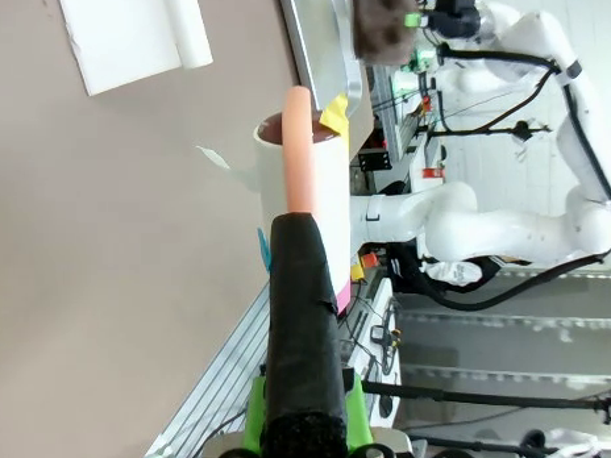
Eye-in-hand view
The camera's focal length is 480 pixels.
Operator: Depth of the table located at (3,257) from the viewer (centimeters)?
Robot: It's roughly 30.0 cm from the lens.
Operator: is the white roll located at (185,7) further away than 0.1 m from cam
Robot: Yes
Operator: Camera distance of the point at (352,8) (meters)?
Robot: About 0.744 m.
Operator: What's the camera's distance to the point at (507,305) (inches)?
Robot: Approximately 153.5 in.
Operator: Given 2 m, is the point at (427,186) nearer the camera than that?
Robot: No
